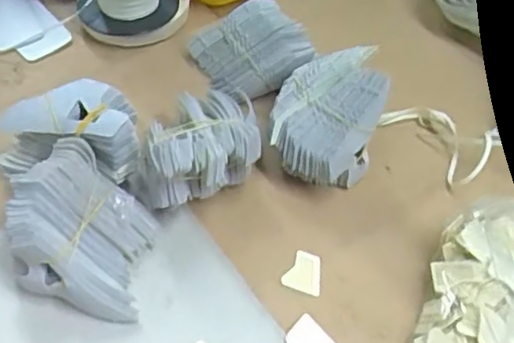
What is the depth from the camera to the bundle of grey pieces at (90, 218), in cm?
39.9
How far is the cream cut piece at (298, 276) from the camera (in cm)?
40.7
